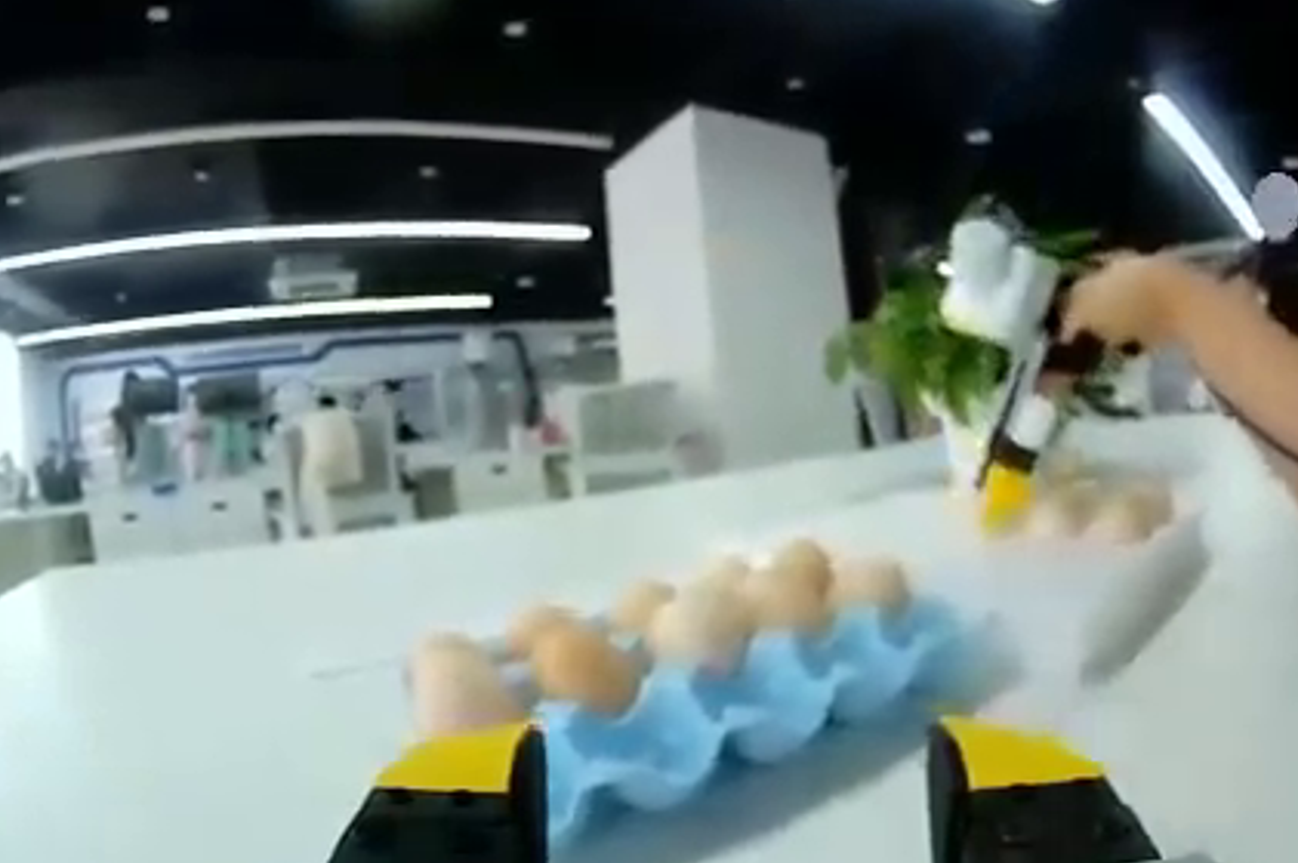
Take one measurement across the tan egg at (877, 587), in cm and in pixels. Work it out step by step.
Physical span ≈ 3.9 cm
Edges: (830, 587), (907, 587)
Span in the image = 907 - 830 = 77 px
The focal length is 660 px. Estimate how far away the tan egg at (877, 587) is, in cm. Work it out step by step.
Distance from the camera = focal length × physical span / span in the image = 660 × 3.9 / 77 = 33.4 cm
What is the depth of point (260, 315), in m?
3.97
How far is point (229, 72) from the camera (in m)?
2.22
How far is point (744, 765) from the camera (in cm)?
22.9
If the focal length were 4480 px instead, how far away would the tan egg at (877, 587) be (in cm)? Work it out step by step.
Distance from the camera = focal length × physical span / span in the image = 4480 × 3.9 / 77 = 226.9 cm
